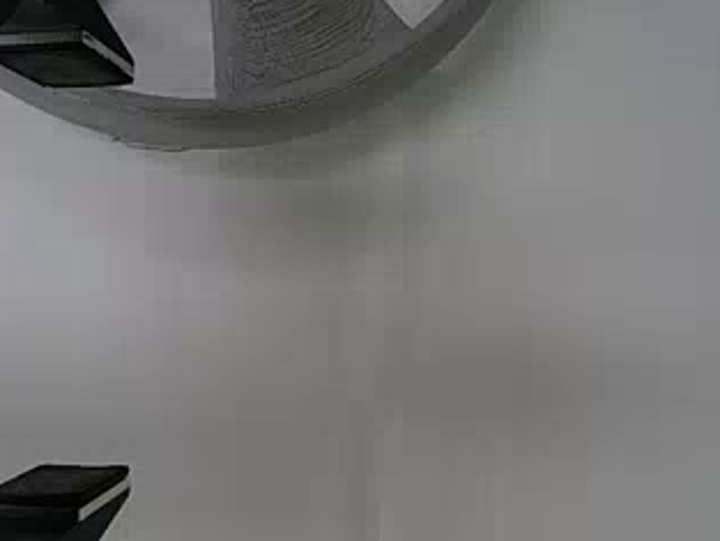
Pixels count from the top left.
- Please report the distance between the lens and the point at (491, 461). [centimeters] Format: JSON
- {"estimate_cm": 25.9}
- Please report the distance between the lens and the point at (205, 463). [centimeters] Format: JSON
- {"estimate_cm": 24.5}
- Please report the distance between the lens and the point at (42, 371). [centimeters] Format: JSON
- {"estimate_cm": 23.6}
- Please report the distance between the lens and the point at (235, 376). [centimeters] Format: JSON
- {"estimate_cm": 24.5}
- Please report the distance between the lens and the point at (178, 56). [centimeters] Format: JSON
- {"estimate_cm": 23.0}
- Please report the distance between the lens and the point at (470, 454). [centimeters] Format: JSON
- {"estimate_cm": 25.8}
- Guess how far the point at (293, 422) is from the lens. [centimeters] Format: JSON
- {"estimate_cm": 24.9}
